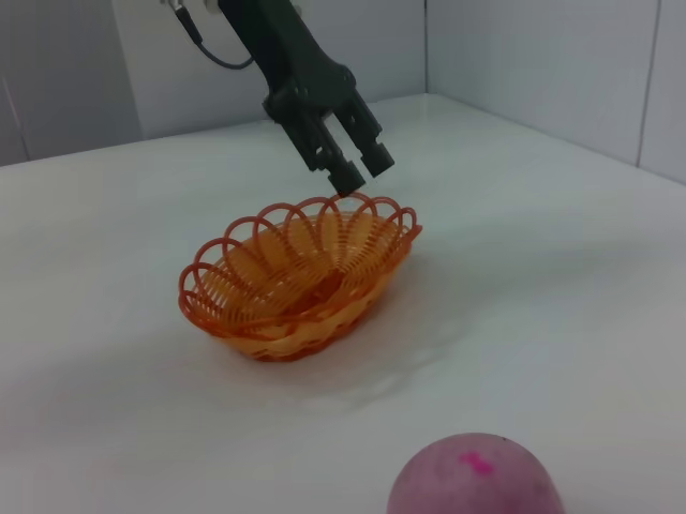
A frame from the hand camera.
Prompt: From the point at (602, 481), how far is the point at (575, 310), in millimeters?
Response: 140 millimeters

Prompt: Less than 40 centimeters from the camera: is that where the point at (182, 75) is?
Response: no

